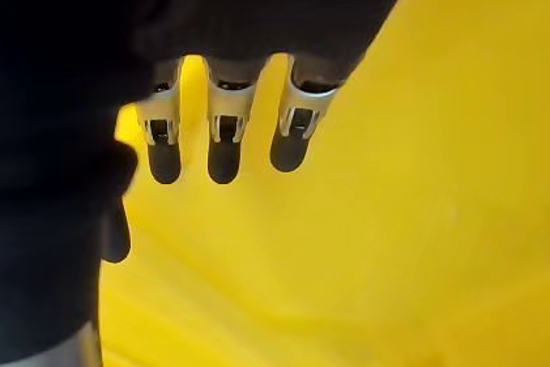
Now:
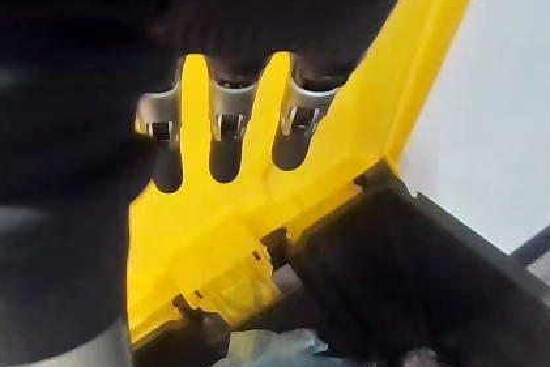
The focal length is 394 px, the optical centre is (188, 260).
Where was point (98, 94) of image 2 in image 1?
on the gripper
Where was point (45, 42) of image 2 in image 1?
on the gripper
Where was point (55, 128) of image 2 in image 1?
on the gripper
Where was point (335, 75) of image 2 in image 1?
on the gripper
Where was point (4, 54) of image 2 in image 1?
on the gripper
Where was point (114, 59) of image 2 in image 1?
on the gripper
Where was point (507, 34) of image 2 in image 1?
out of view
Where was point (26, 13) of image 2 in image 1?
on the gripper
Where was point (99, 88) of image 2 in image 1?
on the gripper
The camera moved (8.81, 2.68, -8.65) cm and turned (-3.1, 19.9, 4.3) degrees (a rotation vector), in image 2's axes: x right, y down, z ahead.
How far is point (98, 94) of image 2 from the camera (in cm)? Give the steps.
Same point in image 1: it moves with the camera, so can't triangulate
Estimated depth ≈ 4.2 cm
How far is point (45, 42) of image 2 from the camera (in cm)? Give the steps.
Same point in image 1: it moves with the camera, so can't triangulate
Estimated depth ≈ 3.6 cm
